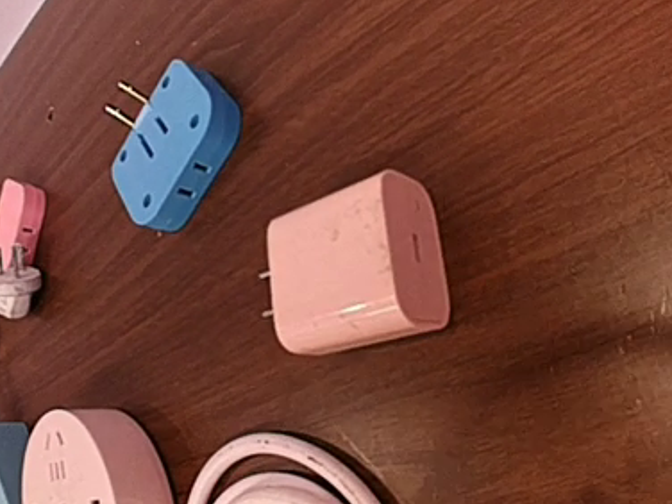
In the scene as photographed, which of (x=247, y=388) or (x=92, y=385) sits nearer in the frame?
(x=247, y=388)

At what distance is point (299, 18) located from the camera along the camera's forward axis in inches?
8.94

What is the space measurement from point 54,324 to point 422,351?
0.786 ft

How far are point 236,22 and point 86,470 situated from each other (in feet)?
0.660

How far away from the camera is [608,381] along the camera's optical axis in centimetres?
13.5

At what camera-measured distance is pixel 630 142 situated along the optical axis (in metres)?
0.139

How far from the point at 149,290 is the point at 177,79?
0.093 metres

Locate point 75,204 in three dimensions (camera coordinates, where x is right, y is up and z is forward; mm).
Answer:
(-148, 27, 323)

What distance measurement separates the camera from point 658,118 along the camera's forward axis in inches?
5.31

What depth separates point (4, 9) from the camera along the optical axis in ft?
1.528

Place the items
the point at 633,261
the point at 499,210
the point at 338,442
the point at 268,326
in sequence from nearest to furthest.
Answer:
the point at 633,261, the point at 499,210, the point at 338,442, the point at 268,326

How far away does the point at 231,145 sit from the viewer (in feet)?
0.776

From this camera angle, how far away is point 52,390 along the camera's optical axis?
12.21 inches

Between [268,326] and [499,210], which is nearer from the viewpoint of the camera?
[499,210]

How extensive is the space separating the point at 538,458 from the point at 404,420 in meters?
0.042

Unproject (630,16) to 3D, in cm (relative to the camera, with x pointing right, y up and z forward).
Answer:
(8.0, 6.4, 14.3)

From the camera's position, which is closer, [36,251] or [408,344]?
[408,344]

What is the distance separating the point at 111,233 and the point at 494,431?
216mm

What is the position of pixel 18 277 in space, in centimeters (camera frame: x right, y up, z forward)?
(-18.7, -1.5, 32.4)

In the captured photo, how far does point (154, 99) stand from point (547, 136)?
174mm

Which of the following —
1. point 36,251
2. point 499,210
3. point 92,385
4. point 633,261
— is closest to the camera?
point 633,261

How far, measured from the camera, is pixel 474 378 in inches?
6.20

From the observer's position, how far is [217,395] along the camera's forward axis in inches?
8.71
